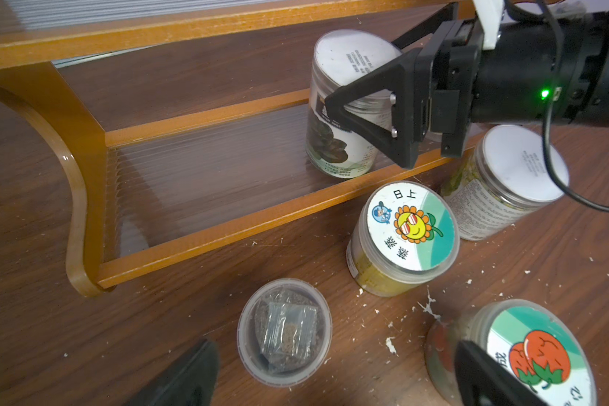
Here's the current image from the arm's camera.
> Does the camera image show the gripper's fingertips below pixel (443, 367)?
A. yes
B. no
B
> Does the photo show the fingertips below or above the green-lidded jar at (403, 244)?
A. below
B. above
A
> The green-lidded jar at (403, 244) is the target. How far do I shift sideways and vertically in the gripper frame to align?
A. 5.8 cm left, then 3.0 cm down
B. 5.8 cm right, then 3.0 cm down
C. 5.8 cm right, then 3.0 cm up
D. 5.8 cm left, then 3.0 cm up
B
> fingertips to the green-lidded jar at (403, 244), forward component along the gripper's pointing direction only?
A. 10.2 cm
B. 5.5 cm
A
